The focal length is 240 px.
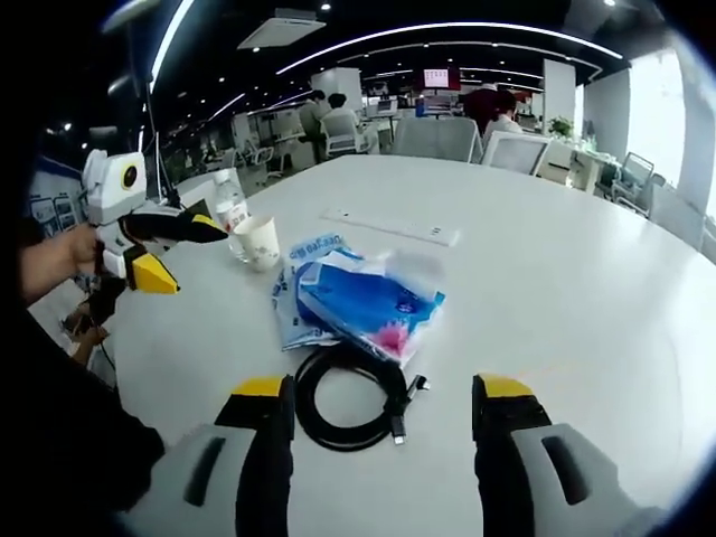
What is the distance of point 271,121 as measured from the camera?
4.05m

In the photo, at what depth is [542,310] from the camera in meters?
0.26

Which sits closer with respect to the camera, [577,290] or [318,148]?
[577,290]

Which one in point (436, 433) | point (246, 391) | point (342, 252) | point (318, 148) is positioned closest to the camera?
point (246, 391)

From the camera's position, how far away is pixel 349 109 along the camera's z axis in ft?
8.97

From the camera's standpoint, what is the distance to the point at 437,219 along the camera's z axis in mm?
462

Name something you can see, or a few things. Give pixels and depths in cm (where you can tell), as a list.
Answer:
- white table (559, 280): 29.3 cm
- water bottle (231, 201)
- paper cup (261, 241): 34.2 cm
- coiled black cable (352, 398)
- white power strip (392, 226): 45.4 cm

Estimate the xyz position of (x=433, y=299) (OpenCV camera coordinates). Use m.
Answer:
(0.053, 0.027, 0.221)

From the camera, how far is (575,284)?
11.00 inches

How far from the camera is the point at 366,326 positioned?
22.3cm

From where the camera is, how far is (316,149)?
3449 millimetres

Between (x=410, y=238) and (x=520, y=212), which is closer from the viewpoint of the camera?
(x=410, y=238)

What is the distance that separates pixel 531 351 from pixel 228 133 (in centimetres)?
605.1

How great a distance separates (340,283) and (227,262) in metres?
0.33

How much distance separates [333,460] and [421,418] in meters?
0.09

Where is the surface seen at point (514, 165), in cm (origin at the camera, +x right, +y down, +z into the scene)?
(68.6, -53.8, 97.0)

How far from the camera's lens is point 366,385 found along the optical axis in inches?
8.43

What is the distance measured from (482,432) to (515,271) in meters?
0.31
